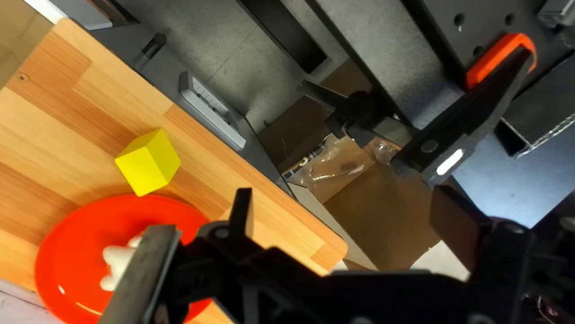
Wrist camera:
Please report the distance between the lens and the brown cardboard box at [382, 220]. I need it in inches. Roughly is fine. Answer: approximately 35 in
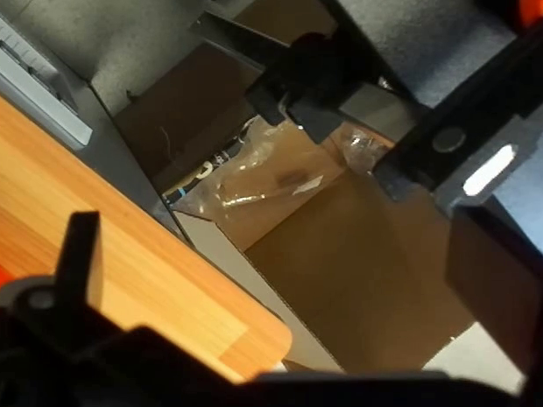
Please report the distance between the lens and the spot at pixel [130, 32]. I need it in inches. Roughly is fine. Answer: approximately 35 in
